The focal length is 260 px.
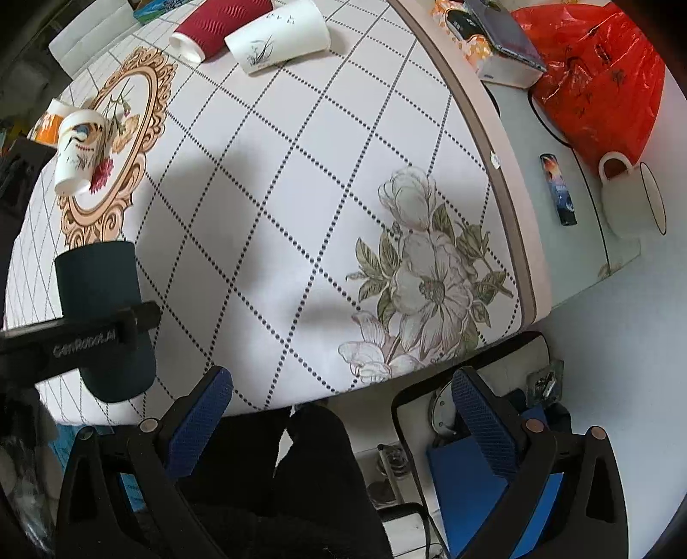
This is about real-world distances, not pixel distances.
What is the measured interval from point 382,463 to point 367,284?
3.299ft

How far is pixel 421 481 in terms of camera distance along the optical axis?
49.2 centimetres

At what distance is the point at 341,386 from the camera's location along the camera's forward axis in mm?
198

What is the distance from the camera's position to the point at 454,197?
0.660ft

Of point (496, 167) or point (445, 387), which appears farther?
point (445, 387)

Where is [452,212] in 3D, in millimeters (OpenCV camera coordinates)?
(93, -68, 201)

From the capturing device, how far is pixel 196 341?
194 millimetres

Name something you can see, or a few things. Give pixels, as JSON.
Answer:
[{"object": "mug", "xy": [631, 198]}, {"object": "white cup", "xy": [275, 38]}, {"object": "red ribbed cup", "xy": [219, 21]}, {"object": "red bag", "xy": [597, 77]}]

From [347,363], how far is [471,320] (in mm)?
108

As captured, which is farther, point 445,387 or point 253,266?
point 445,387

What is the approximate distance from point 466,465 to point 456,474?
0.027 metres

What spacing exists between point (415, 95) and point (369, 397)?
93.6cm

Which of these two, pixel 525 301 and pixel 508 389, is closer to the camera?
pixel 525 301

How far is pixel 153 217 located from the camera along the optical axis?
7.58 inches

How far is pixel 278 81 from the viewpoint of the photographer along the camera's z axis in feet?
0.642

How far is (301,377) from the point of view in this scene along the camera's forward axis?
196 millimetres

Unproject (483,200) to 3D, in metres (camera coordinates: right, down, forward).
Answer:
(0.128, -0.084, 0.202)

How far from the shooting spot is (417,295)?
7.86 inches
